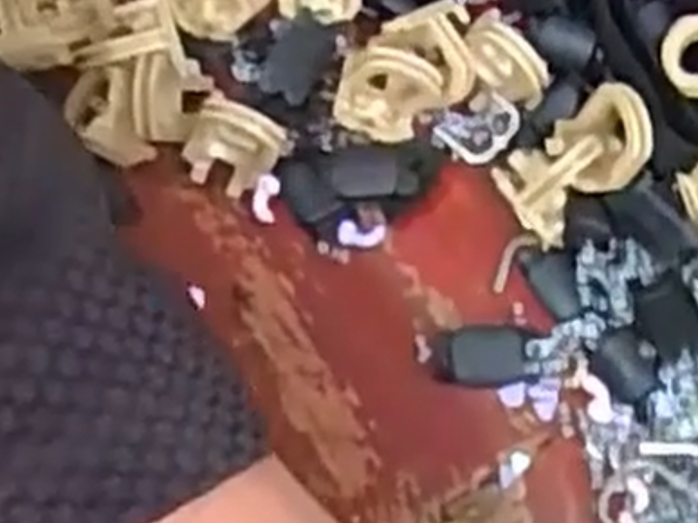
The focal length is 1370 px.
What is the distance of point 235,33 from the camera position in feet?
1.167

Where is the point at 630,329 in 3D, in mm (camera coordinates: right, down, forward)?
(64, 16, 309)

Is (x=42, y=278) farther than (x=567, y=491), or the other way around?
(x=567, y=491)

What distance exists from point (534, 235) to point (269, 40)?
8.8 centimetres

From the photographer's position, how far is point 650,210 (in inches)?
12.47

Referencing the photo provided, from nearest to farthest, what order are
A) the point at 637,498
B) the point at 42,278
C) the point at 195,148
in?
1. the point at 42,278
2. the point at 637,498
3. the point at 195,148

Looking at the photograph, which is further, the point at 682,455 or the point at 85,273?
the point at 682,455

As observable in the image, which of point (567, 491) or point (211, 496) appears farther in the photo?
point (567, 491)

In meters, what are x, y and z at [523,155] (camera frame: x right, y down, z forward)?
(0.042, -0.025, 0.328)

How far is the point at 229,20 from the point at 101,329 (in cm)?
15.0

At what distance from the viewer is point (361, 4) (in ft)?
1.144

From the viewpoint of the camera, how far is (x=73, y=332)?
8.67 inches

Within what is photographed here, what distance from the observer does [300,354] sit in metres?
0.327

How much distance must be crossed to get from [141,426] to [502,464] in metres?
0.114

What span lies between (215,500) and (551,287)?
0.404 ft

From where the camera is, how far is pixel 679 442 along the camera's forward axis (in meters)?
0.299

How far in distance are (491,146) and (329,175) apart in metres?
0.040

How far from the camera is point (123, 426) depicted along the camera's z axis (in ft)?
0.716

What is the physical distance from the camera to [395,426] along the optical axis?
12.50 inches

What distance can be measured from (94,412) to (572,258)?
0.451 feet

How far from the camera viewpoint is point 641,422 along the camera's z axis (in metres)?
0.304

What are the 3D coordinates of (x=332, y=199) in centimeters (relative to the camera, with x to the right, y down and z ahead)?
(-0.3, -1.5, 33.5)

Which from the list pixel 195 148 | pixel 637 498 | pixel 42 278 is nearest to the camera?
pixel 42 278
